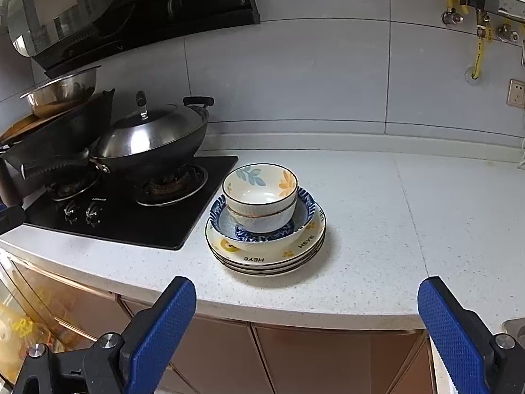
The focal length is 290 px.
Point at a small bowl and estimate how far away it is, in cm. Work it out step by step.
Pixel: (258, 189)
Edge pixels: (224, 193), (297, 186)
Size in pixels = √((297 − 224)² + (193 − 186)²) = 73 px
True size ≈ 11.5 cm
Depth = focal length × true size / size in pixels = 290 × 11.5 / 73 = 45.7 cm
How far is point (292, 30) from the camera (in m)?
0.667
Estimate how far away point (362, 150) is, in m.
0.832
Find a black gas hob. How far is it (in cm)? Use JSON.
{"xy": [107, 211], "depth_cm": 57.8}
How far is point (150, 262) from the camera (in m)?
0.451
